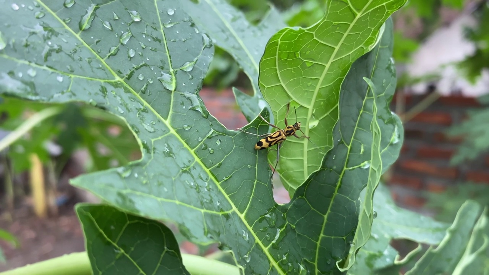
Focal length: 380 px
Of the surface at (62, 40) and the single red brick at pixel (428, 168), the lower depth value goes to the surface at (62, 40).
In camera coordinates, the surface at (272, 217) has a depth of 0.253 metres.
In the depth comparison of the surface at (345, 216) and the surface at (437, 169), the closer one is the surface at (345, 216).
